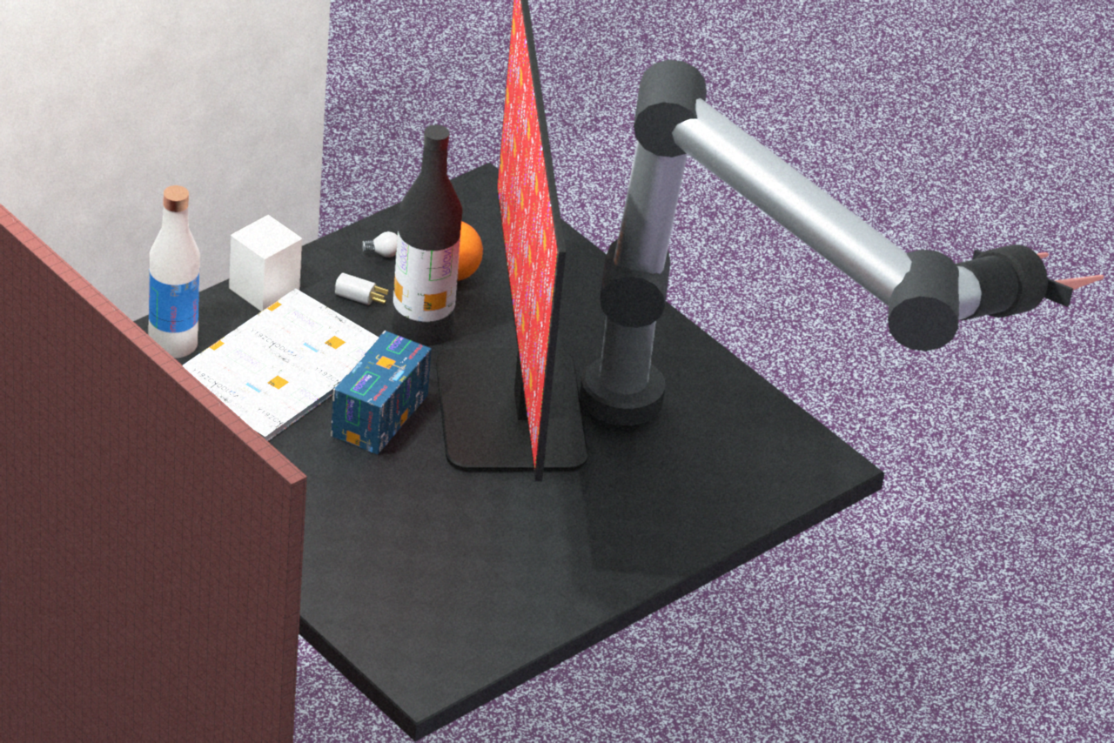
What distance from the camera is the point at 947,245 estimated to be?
650.5 centimetres

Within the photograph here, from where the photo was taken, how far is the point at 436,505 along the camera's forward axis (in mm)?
4627

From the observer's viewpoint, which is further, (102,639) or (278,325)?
(278,325)

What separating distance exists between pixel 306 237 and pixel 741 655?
0.880 metres

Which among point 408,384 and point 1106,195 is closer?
point 408,384

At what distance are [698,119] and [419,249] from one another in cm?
45.5

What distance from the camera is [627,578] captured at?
4.558 m

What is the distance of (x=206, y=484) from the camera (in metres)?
4.074

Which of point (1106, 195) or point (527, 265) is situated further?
point (1106, 195)

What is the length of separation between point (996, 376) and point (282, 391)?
1830mm

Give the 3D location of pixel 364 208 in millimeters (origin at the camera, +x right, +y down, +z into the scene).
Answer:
(-316, -268, 6457)

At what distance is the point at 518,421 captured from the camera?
473.9 centimetres

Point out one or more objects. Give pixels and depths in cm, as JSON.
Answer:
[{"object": "bulb", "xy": [382, 244], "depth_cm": 495.6}, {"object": "box", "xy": [380, 392], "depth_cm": 465.9}]

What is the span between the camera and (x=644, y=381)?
475.7cm

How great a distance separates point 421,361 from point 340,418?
122mm

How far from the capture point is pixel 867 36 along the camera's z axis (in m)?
6.949

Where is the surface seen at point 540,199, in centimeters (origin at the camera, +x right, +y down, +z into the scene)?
(-1.8, -19.3, 442.2)

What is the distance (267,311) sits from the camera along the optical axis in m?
4.857
